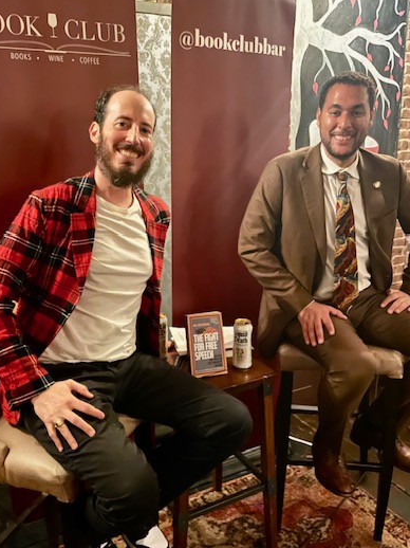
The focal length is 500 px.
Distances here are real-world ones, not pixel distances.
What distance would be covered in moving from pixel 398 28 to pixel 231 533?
9.93 ft

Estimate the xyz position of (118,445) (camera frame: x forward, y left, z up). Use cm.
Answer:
(133, 23, -46)

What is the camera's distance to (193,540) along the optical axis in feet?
6.60

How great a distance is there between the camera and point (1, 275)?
4.44ft

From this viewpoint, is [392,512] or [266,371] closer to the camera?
[266,371]

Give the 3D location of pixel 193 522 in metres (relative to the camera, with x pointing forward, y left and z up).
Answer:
(2.12, 0.05, -1.06)

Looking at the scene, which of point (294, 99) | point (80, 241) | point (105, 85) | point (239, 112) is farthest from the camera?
point (294, 99)

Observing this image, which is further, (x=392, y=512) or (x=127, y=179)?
(x=392, y=512)

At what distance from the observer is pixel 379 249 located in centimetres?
202

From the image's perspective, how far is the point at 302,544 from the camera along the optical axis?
6.54ft

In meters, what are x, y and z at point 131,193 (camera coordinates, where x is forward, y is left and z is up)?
(1.75, 0.26, 0.28)

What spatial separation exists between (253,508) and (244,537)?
187 mm

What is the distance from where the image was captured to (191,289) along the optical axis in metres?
2.24

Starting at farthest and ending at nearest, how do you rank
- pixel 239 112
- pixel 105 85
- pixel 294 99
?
pixel 294 99, pixel 239 112, pixel 105 85

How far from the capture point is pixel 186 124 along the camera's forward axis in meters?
2.03

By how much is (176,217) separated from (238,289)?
19.1 inches

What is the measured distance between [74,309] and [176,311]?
775 millimetres

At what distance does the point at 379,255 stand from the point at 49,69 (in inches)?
56.0

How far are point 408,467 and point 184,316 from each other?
3.76 feet

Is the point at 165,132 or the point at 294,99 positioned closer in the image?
the point at 165,132

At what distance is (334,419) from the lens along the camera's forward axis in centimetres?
182

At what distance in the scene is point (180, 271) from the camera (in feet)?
7.18

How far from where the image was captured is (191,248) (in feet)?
7.18
